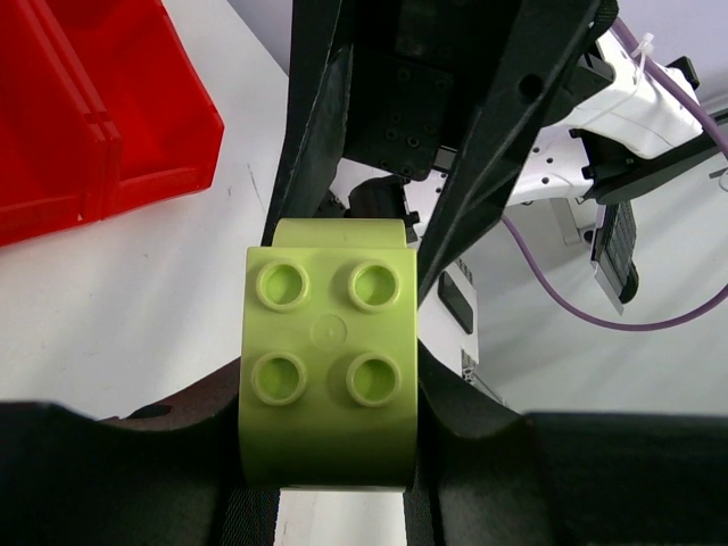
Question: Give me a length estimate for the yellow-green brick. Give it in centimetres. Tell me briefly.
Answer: close to 5.8 centimeters

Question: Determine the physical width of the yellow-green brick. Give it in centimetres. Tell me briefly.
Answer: About 3.3 centimeters across.

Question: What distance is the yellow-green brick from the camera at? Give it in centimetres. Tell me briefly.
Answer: Approximately 8.5 centimeters.

